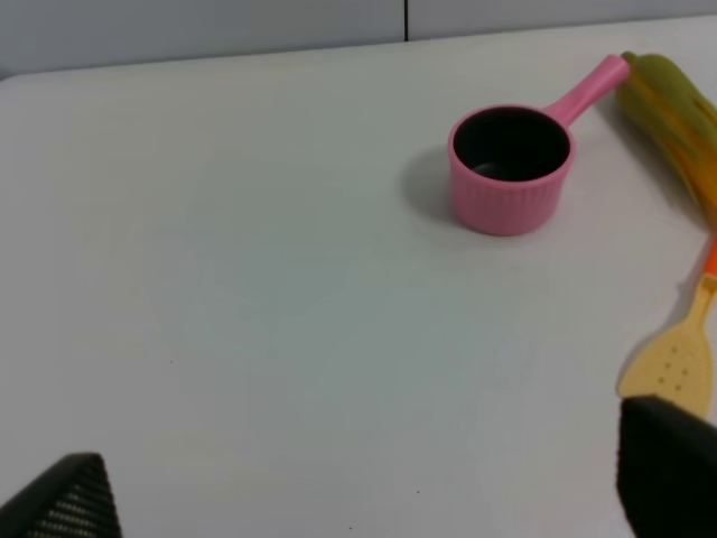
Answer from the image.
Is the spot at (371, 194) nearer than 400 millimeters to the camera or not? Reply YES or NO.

NO

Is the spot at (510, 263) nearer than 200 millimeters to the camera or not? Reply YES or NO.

NO

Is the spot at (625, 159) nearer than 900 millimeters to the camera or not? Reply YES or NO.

YES

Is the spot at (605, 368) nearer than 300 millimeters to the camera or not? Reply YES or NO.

NO

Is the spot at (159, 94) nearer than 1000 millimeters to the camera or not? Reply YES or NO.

YES

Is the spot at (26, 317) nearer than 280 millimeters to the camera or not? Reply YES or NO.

NO

